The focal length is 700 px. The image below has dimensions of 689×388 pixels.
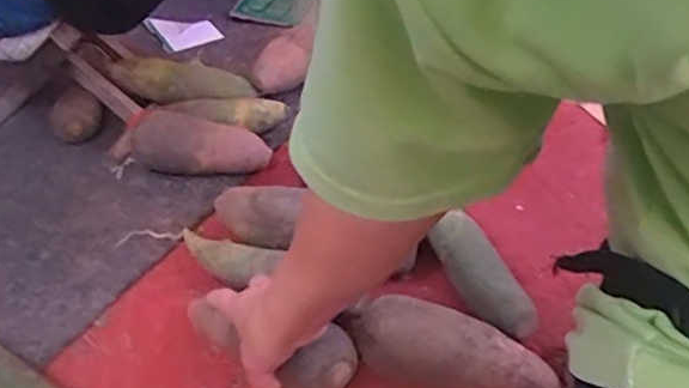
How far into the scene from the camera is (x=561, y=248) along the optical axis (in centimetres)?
74.5

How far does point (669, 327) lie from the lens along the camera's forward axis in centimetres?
29.6

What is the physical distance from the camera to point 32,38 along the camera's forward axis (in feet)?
2.58

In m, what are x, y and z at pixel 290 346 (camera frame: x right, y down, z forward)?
(-0.043, 0.116, 0.537)

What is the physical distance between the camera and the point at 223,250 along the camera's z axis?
0.73 m

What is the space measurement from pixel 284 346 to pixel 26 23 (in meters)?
0.51

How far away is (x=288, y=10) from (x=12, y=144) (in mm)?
543

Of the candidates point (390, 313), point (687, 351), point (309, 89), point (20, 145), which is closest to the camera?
point (687, 351)

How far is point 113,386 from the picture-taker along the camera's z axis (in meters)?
0.65

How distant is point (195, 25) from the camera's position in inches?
46.69

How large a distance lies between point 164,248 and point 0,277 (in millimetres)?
189

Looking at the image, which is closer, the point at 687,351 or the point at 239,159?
the point at 687,351

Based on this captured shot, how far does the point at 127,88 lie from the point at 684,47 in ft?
2.88

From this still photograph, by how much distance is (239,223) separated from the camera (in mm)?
755

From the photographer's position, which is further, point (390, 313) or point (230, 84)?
point (230, 84)

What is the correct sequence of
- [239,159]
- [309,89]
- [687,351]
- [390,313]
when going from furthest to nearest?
[239,159]
[390,313]
[309,89]
[687,351]

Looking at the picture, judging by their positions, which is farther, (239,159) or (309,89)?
(239,159)

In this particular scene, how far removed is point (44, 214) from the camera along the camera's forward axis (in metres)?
0.83

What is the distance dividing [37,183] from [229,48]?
414mm

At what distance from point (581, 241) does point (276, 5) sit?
0.73 metres

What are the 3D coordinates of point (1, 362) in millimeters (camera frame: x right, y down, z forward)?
(-315, 155, 610)

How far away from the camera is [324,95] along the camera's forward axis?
0.31 metres

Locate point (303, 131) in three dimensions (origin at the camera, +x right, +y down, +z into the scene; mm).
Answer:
(-21, -30, 334)
